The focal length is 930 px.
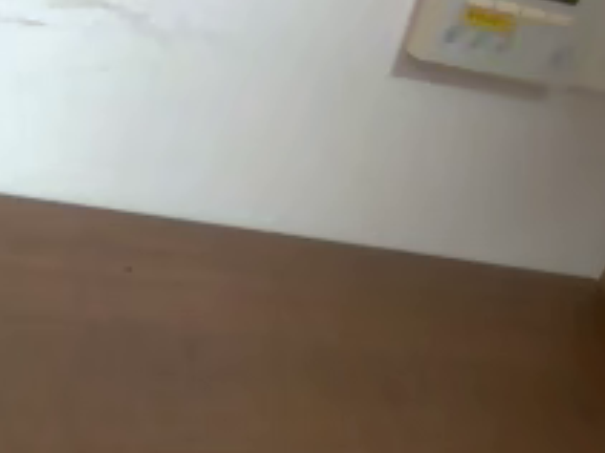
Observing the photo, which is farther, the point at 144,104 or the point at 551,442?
the point at 144,104

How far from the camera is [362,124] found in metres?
0.678

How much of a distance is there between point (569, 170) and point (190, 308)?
350 millimetres

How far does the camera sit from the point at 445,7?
659 mm

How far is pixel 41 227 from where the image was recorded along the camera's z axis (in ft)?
1.894

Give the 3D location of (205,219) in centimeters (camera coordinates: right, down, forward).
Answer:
(-7.1, -0.5, 66.9)

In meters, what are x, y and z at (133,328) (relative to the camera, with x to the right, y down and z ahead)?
(-0.092, 0.055, 0.498)

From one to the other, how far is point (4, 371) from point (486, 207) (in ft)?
1.420

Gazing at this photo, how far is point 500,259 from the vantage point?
30.39 inches

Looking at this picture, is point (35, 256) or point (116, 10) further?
point (116, 10)

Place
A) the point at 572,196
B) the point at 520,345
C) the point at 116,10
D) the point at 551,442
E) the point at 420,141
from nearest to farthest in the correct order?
the point at 551,442
the point at 116,10
the point at 520,345
the point at 420,141
the point at 572,196

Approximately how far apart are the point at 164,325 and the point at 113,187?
157 millimetres

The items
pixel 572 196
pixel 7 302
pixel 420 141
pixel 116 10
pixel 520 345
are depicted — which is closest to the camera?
pixel 7 302

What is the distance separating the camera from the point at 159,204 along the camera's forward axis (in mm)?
652

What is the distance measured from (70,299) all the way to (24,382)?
0.093 m

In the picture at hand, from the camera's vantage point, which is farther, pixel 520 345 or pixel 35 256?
pixel 520 345

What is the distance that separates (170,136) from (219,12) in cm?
8.7

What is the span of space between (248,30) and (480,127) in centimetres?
19.4

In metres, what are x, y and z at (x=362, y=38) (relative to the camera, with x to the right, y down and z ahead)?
(0.037, -0.124, 0.649)

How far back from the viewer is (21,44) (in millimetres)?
573

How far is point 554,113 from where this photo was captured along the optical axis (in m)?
0.727

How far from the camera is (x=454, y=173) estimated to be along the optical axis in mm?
721

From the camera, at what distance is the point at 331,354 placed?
54.2cm
